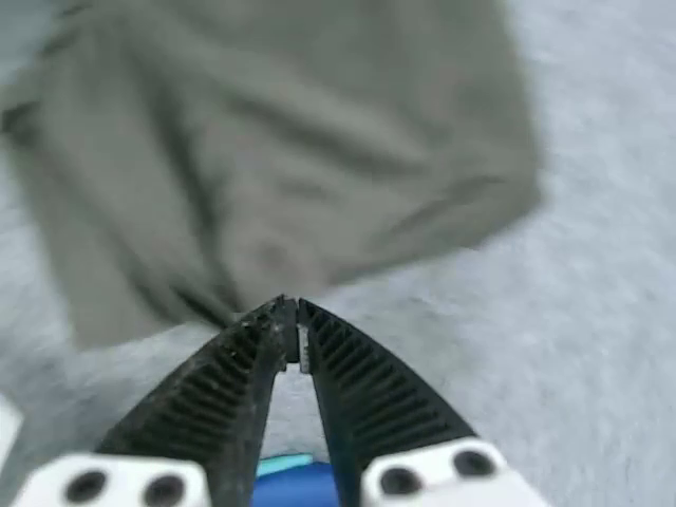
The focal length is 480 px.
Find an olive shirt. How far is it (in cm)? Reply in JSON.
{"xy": [286, 158], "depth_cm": 20.0}
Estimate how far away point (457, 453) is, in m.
0.079
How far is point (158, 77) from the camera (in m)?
0.179
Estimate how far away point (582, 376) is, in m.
0.298
